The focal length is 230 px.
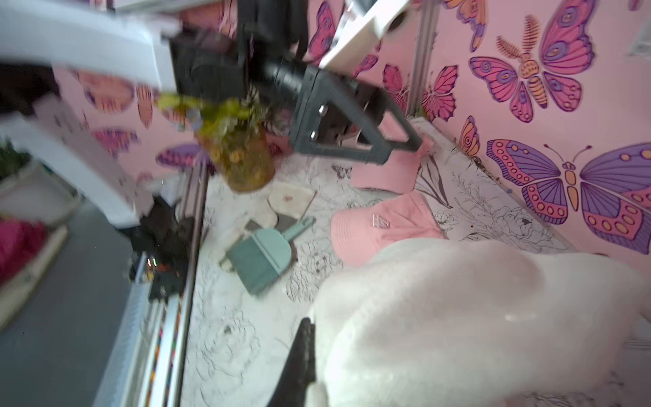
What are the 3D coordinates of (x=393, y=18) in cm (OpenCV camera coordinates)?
(6.2, -14.2, 19.2)

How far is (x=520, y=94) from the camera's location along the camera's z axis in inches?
18.17

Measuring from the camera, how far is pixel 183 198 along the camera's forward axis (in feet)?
2.146

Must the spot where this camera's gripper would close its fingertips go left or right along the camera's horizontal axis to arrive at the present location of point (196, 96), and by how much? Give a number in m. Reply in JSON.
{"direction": "left", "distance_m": 0.136}

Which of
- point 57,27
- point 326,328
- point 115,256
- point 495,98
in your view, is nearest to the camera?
point 326,328

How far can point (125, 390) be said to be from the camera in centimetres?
37.3

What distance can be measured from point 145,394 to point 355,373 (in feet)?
1.587

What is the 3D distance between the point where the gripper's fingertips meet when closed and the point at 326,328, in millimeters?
13

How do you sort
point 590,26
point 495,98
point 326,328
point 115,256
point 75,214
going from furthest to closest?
point 75,214 → point 115,256 → point 495,98 → point 590,26 → point 326,328

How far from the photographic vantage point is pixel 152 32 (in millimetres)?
213

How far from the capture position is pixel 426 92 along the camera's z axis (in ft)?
2.409

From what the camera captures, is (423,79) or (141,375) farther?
(423,79)

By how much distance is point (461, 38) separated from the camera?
21.91 inches

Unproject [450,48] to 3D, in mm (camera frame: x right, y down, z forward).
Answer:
(344, -369, 598)

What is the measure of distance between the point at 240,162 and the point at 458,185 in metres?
0.535

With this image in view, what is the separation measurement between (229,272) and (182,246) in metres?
0.130

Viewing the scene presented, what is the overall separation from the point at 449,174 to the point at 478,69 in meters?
0.233

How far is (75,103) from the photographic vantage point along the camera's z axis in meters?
0.558

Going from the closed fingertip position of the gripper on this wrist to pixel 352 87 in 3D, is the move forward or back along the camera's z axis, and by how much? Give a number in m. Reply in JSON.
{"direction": "forward", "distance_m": 0.132}

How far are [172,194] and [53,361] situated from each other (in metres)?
0.390

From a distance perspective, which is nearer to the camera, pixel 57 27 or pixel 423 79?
pixel 57 27

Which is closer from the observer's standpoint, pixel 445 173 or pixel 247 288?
pixel 247 288

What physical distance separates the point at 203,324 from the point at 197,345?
32 mm

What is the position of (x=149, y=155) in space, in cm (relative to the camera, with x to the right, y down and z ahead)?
(-51.2, -12.5, 68.8)

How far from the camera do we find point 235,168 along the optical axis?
1.919ft

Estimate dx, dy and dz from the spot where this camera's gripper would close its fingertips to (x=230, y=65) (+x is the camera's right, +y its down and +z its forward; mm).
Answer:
(-92, -177, 136)

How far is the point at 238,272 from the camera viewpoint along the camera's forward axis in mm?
454
